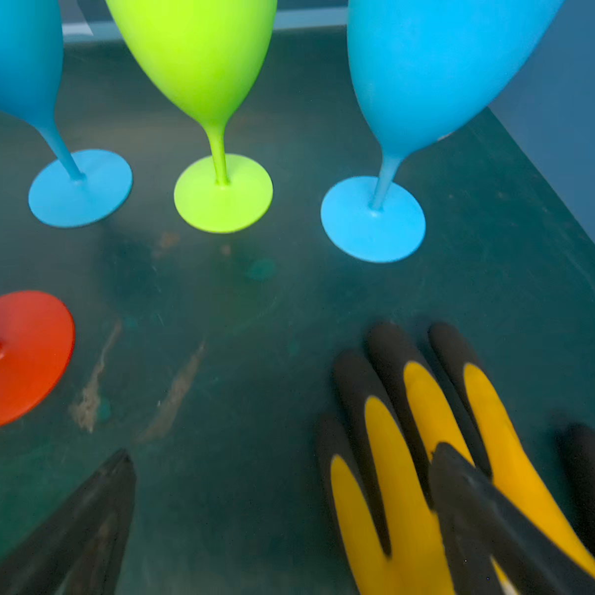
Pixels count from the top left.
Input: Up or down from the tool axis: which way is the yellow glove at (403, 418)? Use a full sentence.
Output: In the end effector's frame, the vertical direction toward the yellow glove at (403, 418) is down.
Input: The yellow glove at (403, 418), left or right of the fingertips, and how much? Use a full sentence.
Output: The left-right offset of the yellow glove at (403, 418) with respect to the end effector is 6.0 cm right.
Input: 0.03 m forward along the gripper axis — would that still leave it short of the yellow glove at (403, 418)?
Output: Yep
